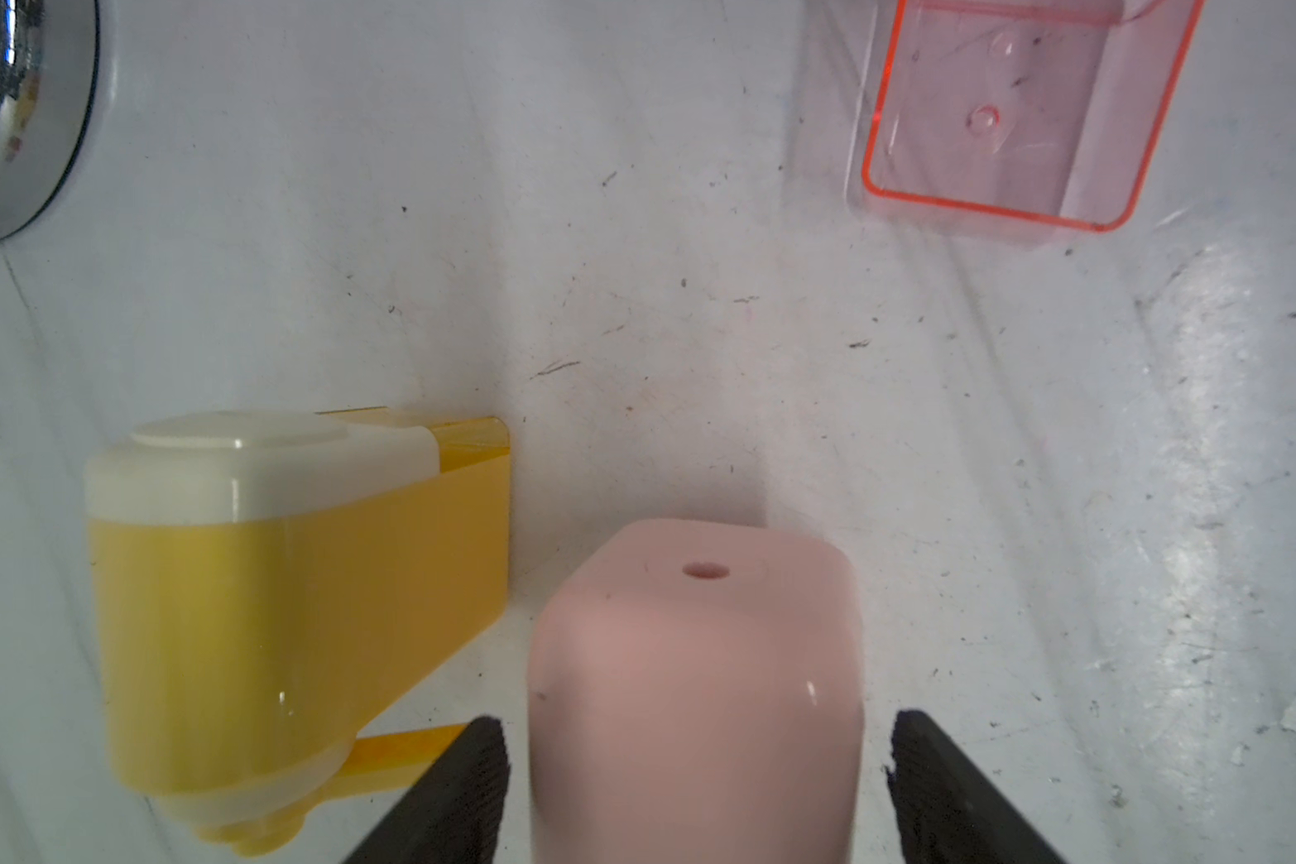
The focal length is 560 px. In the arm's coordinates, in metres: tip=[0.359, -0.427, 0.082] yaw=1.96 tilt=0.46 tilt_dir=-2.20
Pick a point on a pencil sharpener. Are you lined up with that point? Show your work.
Pencil sharpener: pixel (693, 636)
Spot straight below the gripper: (665, 733)
Gap right in the image ~ 0.008 m
Gap up in the image ~ 0.024 m
Image right, in the arm's axes = (cos(yaw), sin(yaw)) = (cos(1.96), sin(1.96)) = (-0.379, 0.925)
Image up, in the arm's axes = (-sin(yaw), cos(yaw)) = (-0.925, -0.379)
Move = gap right * image right + gap up * image up = 0.008 * (-0.379, 0.925) + 0.024 * (-0.925, -0.379) = (-0.025, -0.002) m
Target = tip + move = (0.359, -0.427) + (-0.025, -0.002) = (0.334, -0.429) m
Distance to move = sqrt((-0.025)**2 + (-0.002)**2) = 0.025 m
Lined up (within 0.02 m)? 0.025 >= 0.02, so no
